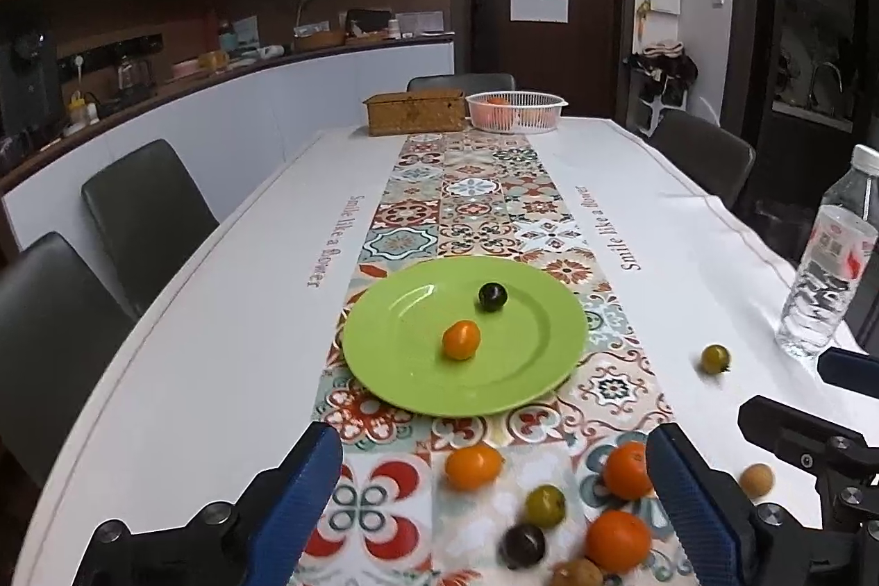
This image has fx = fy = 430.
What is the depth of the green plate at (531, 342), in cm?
37.7
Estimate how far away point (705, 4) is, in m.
1.52
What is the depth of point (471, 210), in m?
0.62
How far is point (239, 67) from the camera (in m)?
1.42
